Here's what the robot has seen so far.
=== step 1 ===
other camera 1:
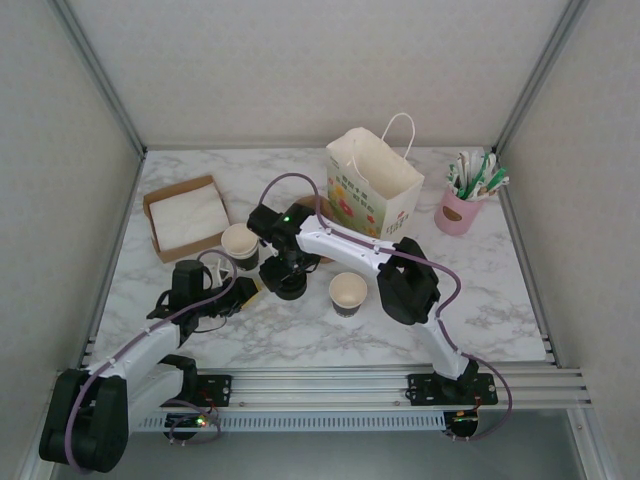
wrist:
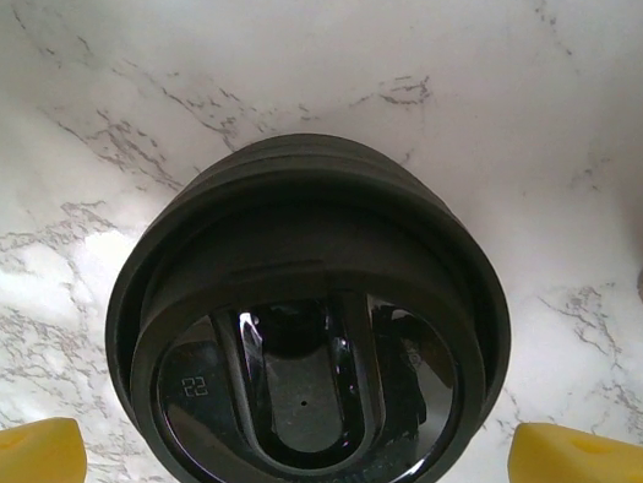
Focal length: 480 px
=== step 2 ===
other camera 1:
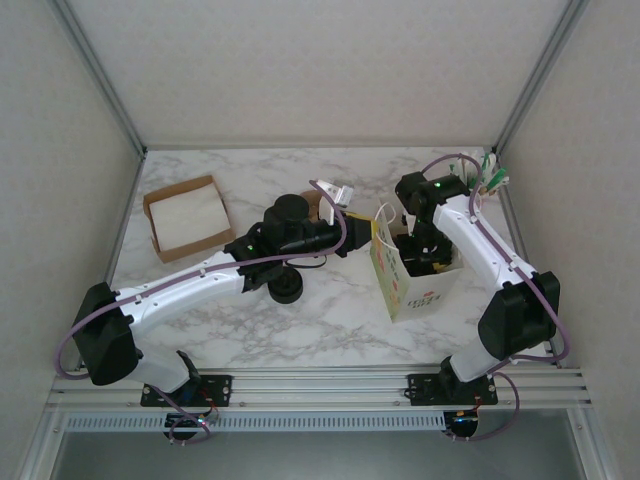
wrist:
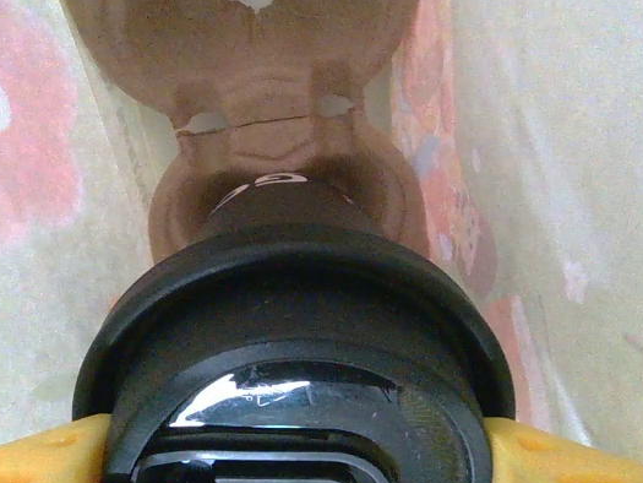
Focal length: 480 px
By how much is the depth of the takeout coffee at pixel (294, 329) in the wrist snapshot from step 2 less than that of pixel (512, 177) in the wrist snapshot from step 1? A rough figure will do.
72 millimeters
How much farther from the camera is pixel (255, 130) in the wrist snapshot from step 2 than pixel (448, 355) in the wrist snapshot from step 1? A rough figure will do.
69 millimeters
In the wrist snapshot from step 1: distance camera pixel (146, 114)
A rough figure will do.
136 millimeters
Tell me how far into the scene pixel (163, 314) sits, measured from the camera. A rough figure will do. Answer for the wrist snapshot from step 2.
81 millimeters
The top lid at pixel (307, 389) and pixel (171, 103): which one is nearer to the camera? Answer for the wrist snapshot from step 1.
The top lid at pixel (307, 389)
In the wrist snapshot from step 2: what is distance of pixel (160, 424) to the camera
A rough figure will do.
71 millimeters
